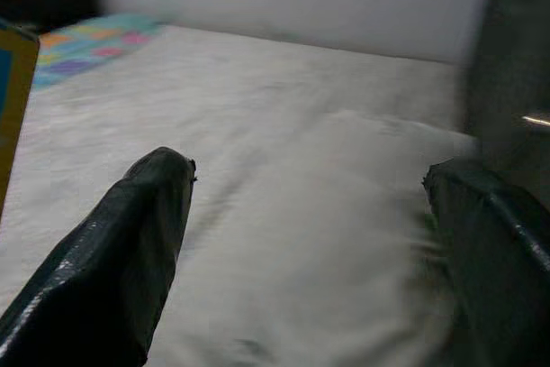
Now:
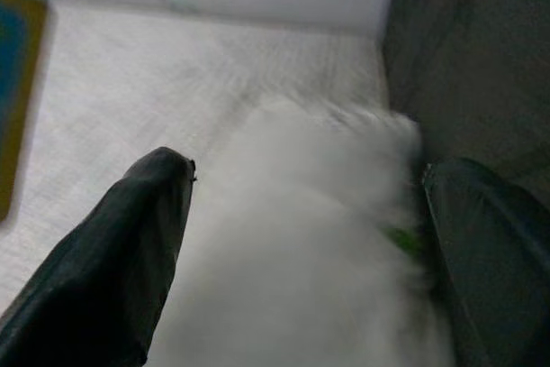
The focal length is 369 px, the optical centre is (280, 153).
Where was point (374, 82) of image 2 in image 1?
[452, 107]
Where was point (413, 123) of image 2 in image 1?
[471, 138]
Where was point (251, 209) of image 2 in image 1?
[300, 186]
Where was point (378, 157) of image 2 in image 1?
[424, 161]
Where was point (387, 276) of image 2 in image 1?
[405, 250]
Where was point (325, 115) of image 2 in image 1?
[383, 124]
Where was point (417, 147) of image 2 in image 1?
[469, 160]
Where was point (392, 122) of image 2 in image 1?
[447, 134]
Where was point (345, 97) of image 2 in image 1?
[418, 118]
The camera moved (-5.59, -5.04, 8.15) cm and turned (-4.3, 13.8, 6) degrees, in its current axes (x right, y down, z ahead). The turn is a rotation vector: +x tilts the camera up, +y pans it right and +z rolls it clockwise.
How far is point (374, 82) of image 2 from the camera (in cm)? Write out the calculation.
In image 1: (452, 107)
Lens distortion: small
With the camera's turn undone = (452, 107) rotated by (4.3, -13.8, -6) degrees = (348, 71)
Parallax in x = 348 - 374 = -26 px
Pixels from centre = 348 - 280 = 68 px
Depth = (focal length × move right - pixels from centre × move ahead) / parallax = (369 × (-5.59) - 68 × 8.15) / (-26) = (-2062.71 - 554.2) / (-26) = -2616.91 / (-26) = 100.7 cm
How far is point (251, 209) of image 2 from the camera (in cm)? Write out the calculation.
In image 1: (300, 186)
Lens distortion: small
With the camera's turn undone = (300, 186) rotated by (4.3, -13.8, -6) degrees = (212, 161)
Parallax in y = 161 - 209 = -48 px
Pixels from centre = 161 - 153 = 8 px
Depth = (focal length × move down - pixels from centre × move ahead) / parallax = (369 × (-5.04) - 8 × 8.15) / (-48) = (-1859.76 - 65.2) / (-48) = -1924.96 / (-48) = 40.1 cm
